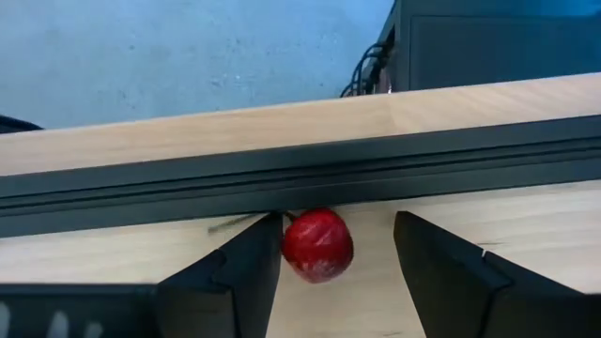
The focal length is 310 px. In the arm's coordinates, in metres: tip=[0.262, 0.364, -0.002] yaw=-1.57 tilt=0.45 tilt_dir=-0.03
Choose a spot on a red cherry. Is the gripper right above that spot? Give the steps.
Red cherry: at (318, 245)
Going straight down, the gripper lands at: (331, 224)
Gap right in the image ≈ -0.005 m
Gap up in the image ≈ -0.006 m
Image right, in the arm's axes = (cos(yaw), sin(yaw)) = (cos(-1.57), sin(-1.57)) = (0.001, -1.000)
Image up, in the arm's axes = (-sin(yaw), cos(yaw)) = (1.000, 0.001)
Move = gap right × image right + gap up × image up = -0.005 × (0.001, -1.000) + (-0.006) × (1.000, 0.001) = (-0.006, 0.005) m
New position = tip + move = (0.262, 0.364) + (-0.006, 0.005) = (0.256, 0.369) m
Distance to move = √((-0.006)² + 0.005²) = 0.008 m
Lined up (within 0.02 m)? 0.008 < 0.02, so yes
